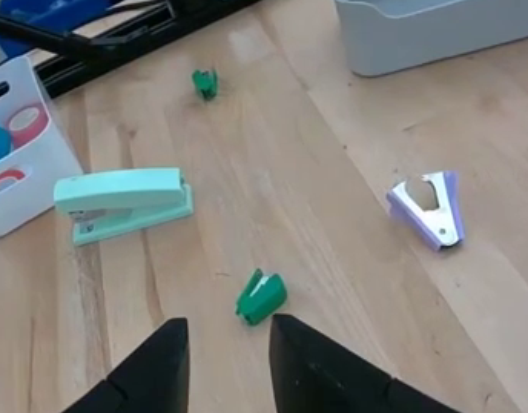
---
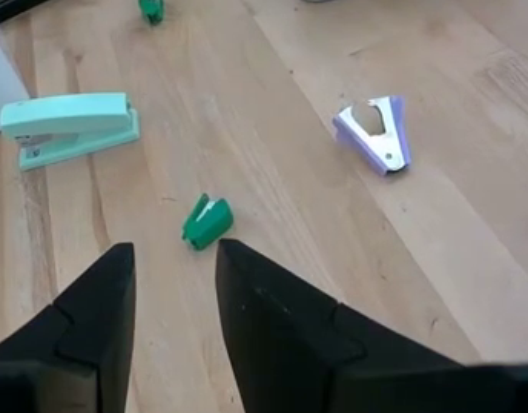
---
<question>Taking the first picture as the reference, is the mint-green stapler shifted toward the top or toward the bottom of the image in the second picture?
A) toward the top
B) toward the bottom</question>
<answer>A</answer>
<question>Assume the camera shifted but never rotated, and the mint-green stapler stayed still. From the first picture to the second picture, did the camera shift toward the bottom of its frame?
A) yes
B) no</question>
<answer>A</answer>
